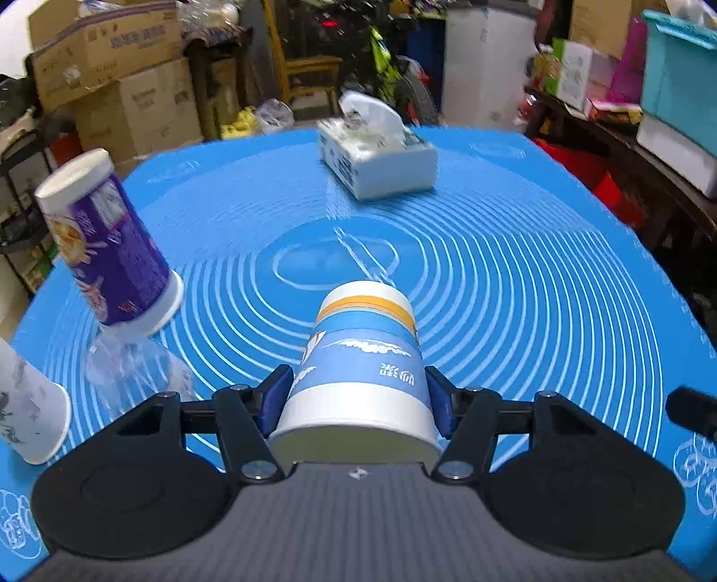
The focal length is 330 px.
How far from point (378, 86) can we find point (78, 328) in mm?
1131

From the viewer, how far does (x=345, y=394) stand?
0.098 metres

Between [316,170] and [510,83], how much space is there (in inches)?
48.97

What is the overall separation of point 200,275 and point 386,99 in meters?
0.956

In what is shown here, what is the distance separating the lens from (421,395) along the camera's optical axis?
10.6 cm

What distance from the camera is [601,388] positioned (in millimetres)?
166

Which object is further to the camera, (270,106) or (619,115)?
(270,106)

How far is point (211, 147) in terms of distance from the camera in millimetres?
476

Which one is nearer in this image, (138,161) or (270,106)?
(138,161)

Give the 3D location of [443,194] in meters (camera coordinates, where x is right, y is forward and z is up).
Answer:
(0.088, 0.329, 0.102)

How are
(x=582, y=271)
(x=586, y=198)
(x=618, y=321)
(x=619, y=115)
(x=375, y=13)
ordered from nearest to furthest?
1. (x=618, y=321)
2. (x=582, y=271)
3. (x=586, y=198)
4. (x=619, y=115)
5. (x=375, y=13)

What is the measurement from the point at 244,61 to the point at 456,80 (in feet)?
3.712

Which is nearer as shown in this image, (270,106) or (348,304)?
(348,304)

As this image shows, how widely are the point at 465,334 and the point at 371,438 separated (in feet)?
0.434

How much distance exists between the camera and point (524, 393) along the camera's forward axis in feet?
0.563

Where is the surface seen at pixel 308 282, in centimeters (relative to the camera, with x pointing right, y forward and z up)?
(-3.6, 24.1, 0.8)

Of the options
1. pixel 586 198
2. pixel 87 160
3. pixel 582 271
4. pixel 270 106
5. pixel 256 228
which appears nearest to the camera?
pixel 87 160

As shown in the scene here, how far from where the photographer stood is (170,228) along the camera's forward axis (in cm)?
30.6

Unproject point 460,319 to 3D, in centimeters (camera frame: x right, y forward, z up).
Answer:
(6.7, 21.3, -1.8)

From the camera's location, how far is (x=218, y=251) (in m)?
0.271

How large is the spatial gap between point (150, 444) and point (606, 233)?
0.402 metres

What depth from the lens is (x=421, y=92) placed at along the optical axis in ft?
2.211

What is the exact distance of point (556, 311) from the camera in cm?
21.3
